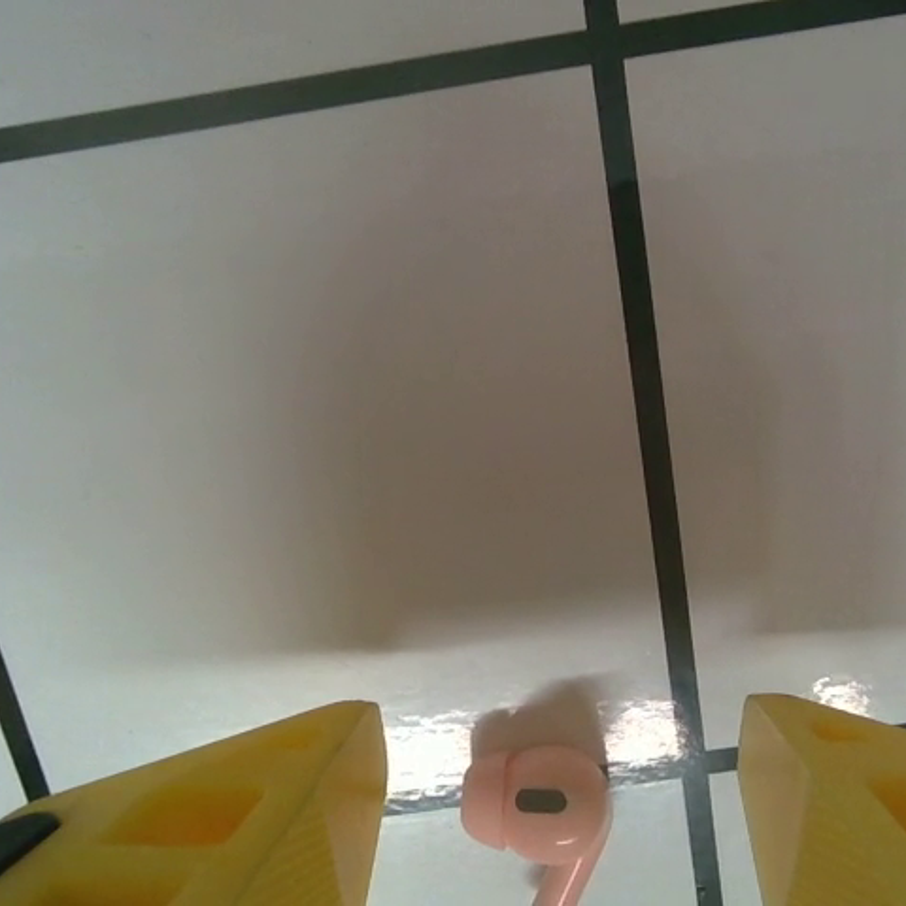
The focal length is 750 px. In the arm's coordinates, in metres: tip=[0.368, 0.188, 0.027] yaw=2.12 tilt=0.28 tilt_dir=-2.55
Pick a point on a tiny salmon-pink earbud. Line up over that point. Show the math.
Tiny salmon-pink earbud: pixel (535, 803)
Where the gripper would land: (561, 677)
Gap right in the picture ≈ -0.004 m
Gap up in the picture ≈ -0.016 m
Picture right, in the arm's axes = (cos(yaw), sin(yaw)) = (cos(2.12), sin(2.12)) = (-0.522, 0.853)
Picture up, in the arm's axes = (-sin(yaw), cos(yaw)) = (-0.853, -0.522)
Move = gap right * picture right + gap up * picture up = -0.004 * (-0.522, 0.853) + (-0.016) * (-0.853, -0.522) = (0.016, 0.005) m
Goal = tip + move = (0.368, 0.188) + (0.016, 0.005) = (0.384, 0.193) m
Length of the move = sqrt(0.016^2 + 0.005^2) = 0.017 m
Already lined up (within 0.02 m)? 0.017 < 0.02, so yes
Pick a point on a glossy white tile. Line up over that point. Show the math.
Glossy white tile: pixel (895, 212)
Where the gripper would land: (561, 677)
Gap right in the picture ≈ 0.044 m
Gap up in the picture ≈ 0.064 m
Picture right, in the arm's axes = (cos(yaw), sin(yaw)) = (cos(2.12), sin(2.12)) = (-0.522, 0.853)
Picture up, in the arm's axes = (-sin(yaw), cos(yaw)) = (-0.853, -0.522)
Move = gap right * picture right + gap up * picture up = 0.044 * (-0.522, 0.853) + 0.064 * (-0.853, -0.522) = (-0.078, 0.004) m
Goal = tip + move = (0.368, 0.188) + (-0.078, 0.004) = (0.290, 0.192) m
Length of the move = sqrt((-0.078)^2 + 0.004^2) = 0.078 m
Already lined up (within 0.02 m)? 0.078 >= 0.02, so no
